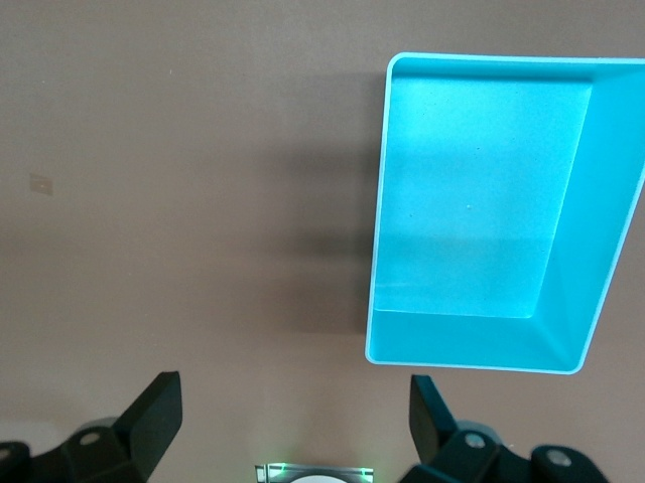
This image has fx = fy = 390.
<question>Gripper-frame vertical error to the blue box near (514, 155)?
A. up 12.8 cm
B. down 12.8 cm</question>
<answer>A. up 12.8 cm</answer>
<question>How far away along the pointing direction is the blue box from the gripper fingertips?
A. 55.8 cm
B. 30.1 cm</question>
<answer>B. 30.1 cm</answer>
